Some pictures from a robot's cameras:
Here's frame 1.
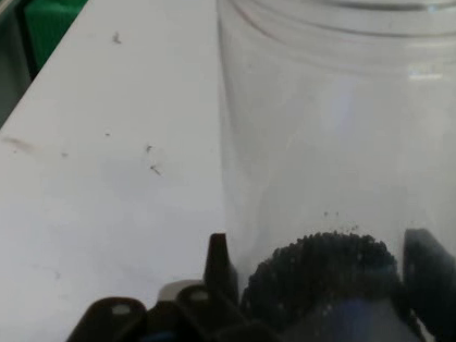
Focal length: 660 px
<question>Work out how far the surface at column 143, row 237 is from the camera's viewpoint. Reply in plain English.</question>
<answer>The range from the camera to the surface at column 143, row 237 is 31.6 centimetres.</answer>
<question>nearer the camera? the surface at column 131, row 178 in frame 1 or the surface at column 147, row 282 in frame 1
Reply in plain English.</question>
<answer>When the surface at column 131, row 178 in frame 1 and the surface at column 147, row 282 in frame 1 are compared by distance to the camera, the closer is the surface at column 147, row 282 in frame 1.</answer>
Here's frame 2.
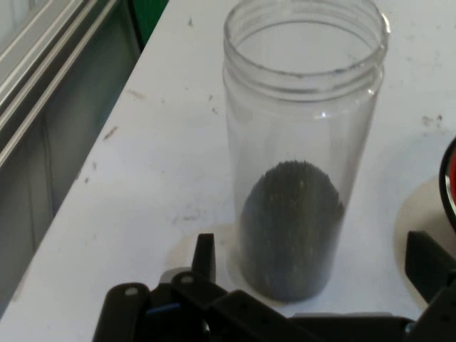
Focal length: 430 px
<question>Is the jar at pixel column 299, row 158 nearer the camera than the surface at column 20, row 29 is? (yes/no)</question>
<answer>yes</answer>
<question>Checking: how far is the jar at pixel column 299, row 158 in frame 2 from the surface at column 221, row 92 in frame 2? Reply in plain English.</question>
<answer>Measured in 3D, the distance from the jar at pixel column 299, row 158 in frame 2 to the surface at column 221, row 92 in frame 2 is 25.3 centimetres.</answer>
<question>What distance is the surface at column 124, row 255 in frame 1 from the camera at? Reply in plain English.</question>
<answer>From where the picture was taken, the surface at column 124, row 255 in frame 1 is about 30.8 centimetres away.</answer>
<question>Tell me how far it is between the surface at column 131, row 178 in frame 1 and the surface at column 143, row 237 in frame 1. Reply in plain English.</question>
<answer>The surface at column 143, row 237 in frame 1 lies at a distance from the surface at column 131, row 178 in frame 1 of about 4.7 centimetres.</answer>
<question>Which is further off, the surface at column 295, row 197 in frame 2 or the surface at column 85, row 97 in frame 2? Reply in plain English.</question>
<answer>As for the surface at column 295, row 197 in frame 2 and the surface at column 85, row 97 in frame 2, the farther away is the surface at column 85, row 97 in frame 2.</answer>
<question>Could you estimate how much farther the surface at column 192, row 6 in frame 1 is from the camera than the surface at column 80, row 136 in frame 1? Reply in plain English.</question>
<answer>How much farther the surface at column 192, row 6 in frame 1 is than the surface at column 80, row 136 in frame 1 from the camera: 13.0 centimetres.</answer>
